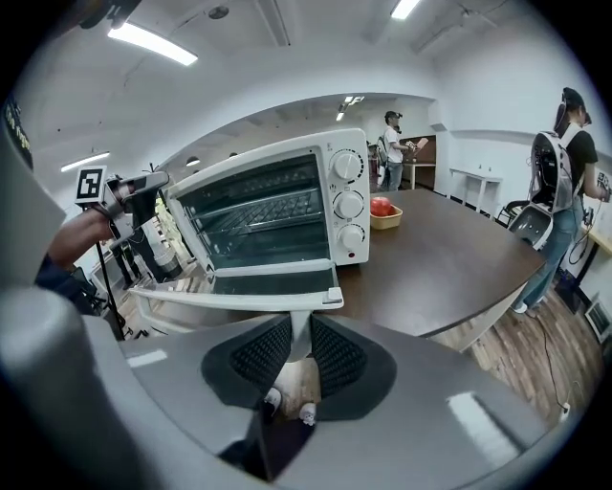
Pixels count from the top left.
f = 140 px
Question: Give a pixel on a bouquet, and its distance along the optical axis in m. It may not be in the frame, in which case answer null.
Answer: null

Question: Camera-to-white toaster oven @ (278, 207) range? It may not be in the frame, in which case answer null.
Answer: The white toaster oven @ (278, 207) sits about 0.275 m away.

